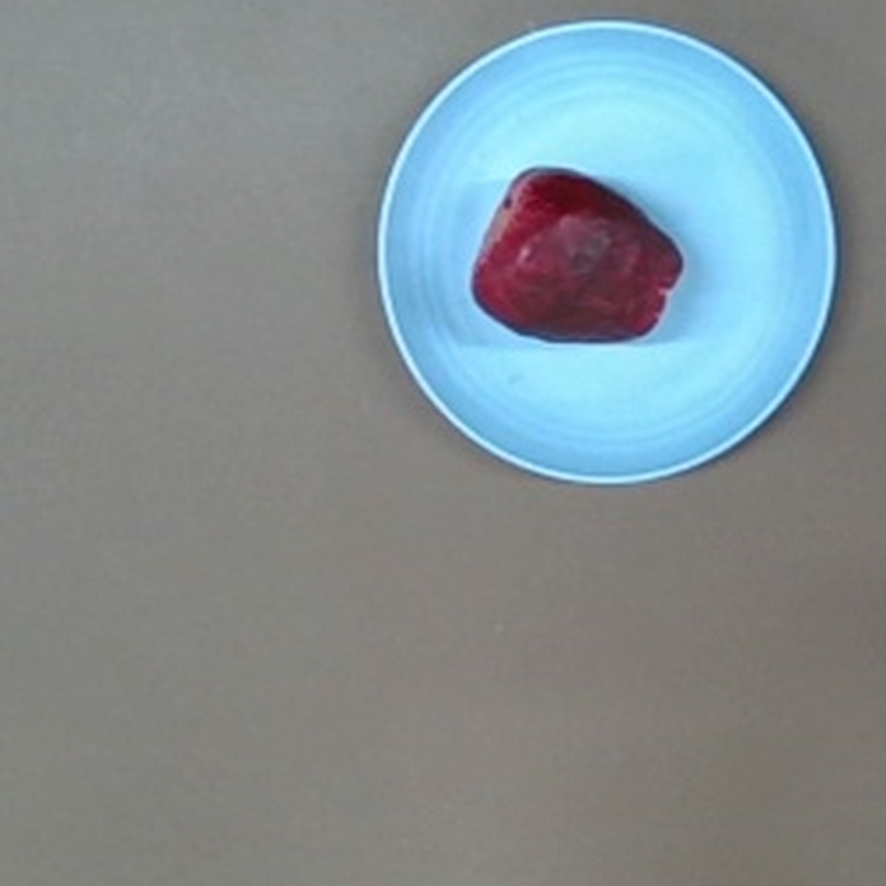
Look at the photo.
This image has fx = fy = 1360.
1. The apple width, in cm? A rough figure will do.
8 cm
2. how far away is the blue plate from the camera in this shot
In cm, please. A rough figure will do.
61 cm
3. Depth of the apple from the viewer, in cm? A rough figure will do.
55 cm
